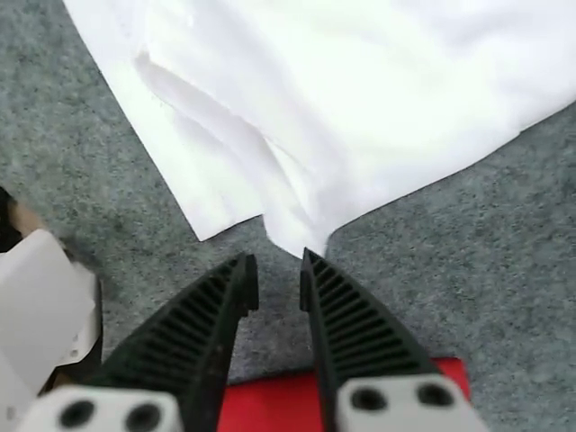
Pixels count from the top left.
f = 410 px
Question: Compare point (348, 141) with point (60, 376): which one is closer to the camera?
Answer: point (348, 141)

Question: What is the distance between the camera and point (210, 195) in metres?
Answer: 0.171

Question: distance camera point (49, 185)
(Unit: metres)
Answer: 0.169

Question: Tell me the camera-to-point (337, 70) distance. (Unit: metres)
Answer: 0.148

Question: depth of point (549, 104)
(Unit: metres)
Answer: 0.150

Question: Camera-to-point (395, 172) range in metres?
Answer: 0.165

